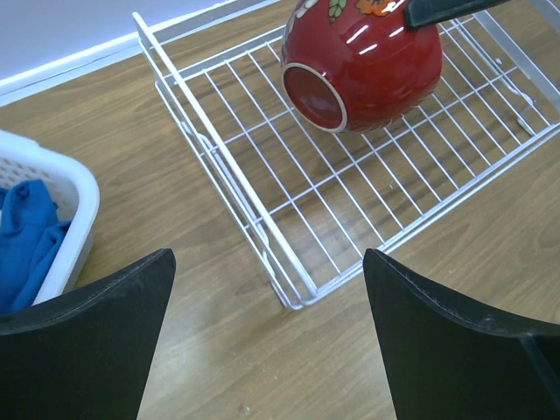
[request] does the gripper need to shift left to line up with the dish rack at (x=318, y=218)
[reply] No.
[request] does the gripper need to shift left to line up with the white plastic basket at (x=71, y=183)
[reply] Yes.
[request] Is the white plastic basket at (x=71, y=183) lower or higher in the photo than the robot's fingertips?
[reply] Higher.
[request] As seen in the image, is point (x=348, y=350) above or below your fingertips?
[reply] Below.
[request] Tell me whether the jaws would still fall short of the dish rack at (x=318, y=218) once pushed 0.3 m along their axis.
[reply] No.
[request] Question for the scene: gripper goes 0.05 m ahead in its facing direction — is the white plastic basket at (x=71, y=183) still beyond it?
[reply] Yes.
